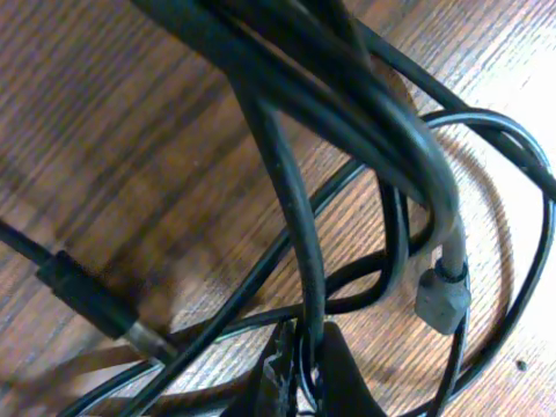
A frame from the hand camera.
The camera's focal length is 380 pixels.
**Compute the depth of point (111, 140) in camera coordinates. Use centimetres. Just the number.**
9.1

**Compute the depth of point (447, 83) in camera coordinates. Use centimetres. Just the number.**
9.8

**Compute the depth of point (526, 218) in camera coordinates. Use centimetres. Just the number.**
10.9

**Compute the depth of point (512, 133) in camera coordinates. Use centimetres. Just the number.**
9.8

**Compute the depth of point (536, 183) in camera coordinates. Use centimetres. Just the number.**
10.3

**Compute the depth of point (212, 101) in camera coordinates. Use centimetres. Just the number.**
9.2

